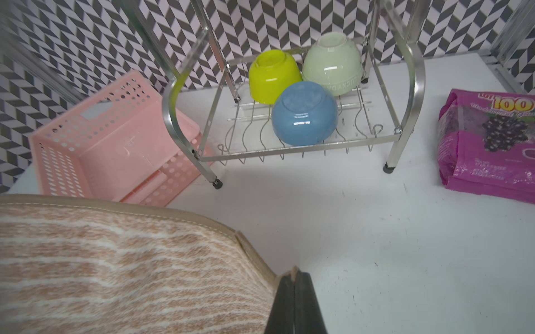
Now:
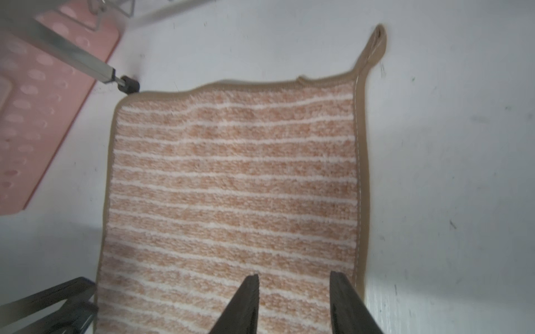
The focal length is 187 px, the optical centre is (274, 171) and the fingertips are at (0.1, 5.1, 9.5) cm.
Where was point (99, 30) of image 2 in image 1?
[203, 155]
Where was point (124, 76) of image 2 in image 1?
[217, 179]
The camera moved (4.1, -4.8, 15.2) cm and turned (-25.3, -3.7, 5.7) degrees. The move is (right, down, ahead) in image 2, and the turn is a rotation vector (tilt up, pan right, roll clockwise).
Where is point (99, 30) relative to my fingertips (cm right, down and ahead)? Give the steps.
Same point in image 1: (203, 155)
Lens distortion: small
Corrected for the turn = (203, 155) rotated by (25.3, 3.7, -5.7) degrees = (202, 72)
Shift in x = 202 - 99 = 103 px
Pixels from centre = 202 - 274 = -72 px
Depth = (focal length · move right - pixels from centre · move ahead) / shift = (187 · 4.1 - (-72) · 15.2) / 103 = (766.7 - (-1094.4)) / 103 = 1861.1 / 103 = 18.1 cm
Right of the camera ≈ -17.0 cm
Down from the camera ≈ -12.7 cm
From the fingertips = (right, down, depth) - fingertips = (-17.0, -12.7, 18.1) - (0.1, 5.1, 9.5) = (-17.1, -17.8, 8.6) cm
Would the fingertips close on that exact spot? no
